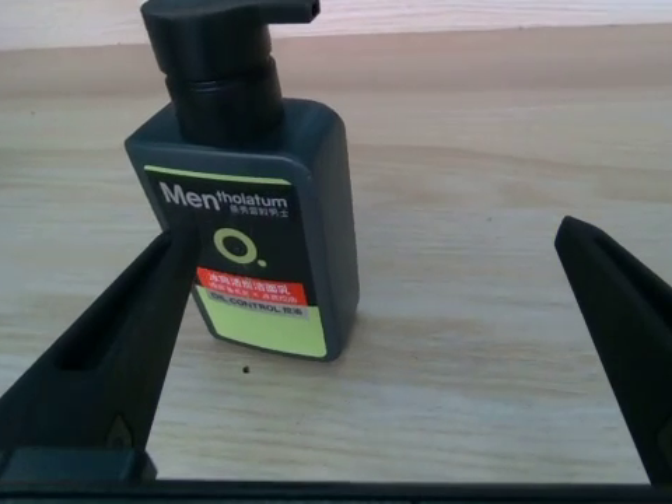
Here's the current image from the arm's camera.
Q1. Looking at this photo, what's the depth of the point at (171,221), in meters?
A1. 0.158 m

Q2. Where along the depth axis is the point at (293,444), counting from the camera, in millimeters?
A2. 175 mm

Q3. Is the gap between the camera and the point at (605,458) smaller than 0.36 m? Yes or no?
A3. Yes

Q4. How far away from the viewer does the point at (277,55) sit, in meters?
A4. 0.465 m

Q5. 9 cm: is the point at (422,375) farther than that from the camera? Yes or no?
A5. Yes

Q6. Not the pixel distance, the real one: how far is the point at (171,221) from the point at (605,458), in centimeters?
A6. 17.3 cm

